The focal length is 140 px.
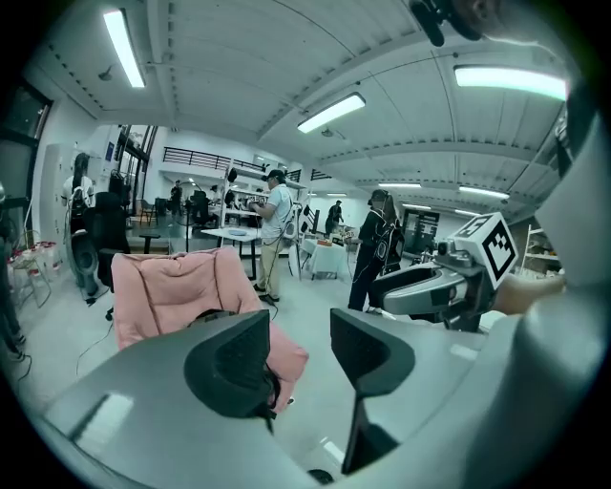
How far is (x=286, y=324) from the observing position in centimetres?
142.3

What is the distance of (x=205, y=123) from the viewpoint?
2.246 m

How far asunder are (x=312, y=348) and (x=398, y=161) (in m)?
4.116

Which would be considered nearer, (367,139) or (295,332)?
(295,332)

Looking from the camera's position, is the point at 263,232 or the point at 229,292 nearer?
the point at 229,292

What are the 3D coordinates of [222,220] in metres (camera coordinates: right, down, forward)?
(-1.531, -0.362, 2.506)

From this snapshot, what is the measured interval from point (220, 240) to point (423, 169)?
15.320ft

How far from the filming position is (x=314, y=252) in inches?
100.68

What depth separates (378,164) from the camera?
3.367 meters

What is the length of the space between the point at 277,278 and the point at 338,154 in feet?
11.613

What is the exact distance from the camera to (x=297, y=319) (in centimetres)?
152.9

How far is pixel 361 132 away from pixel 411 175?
2.289m

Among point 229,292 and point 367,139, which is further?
point 367,139

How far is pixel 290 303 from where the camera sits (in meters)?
1.821

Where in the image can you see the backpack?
(211, 316)

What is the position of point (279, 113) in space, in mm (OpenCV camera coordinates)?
(-438, -2298, 2087)

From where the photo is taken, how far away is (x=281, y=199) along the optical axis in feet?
4.834

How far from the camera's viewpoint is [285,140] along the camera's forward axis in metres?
3.182
